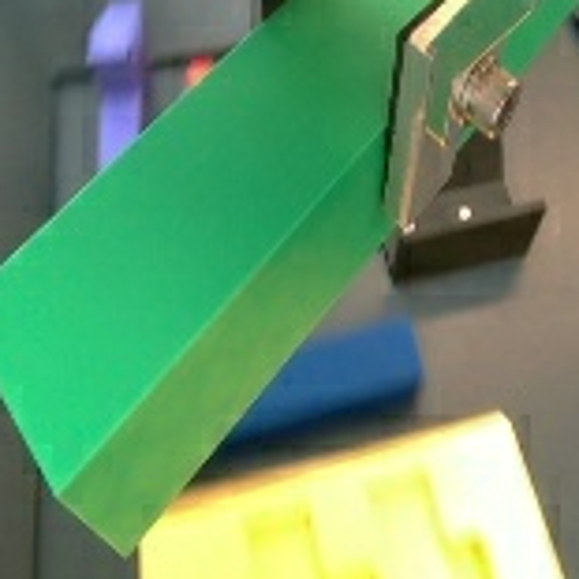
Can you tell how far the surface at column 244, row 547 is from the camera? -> 0.34 m
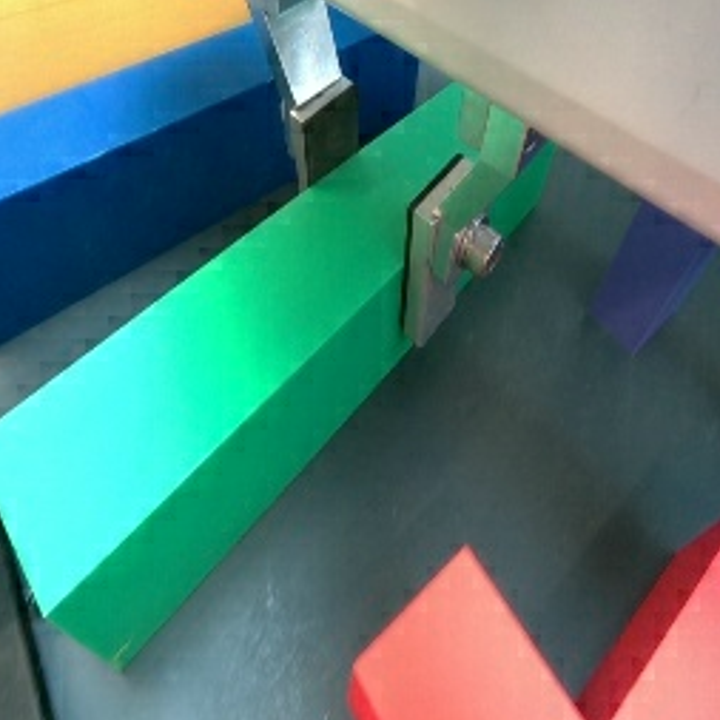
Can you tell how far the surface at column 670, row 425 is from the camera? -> 0.15 m
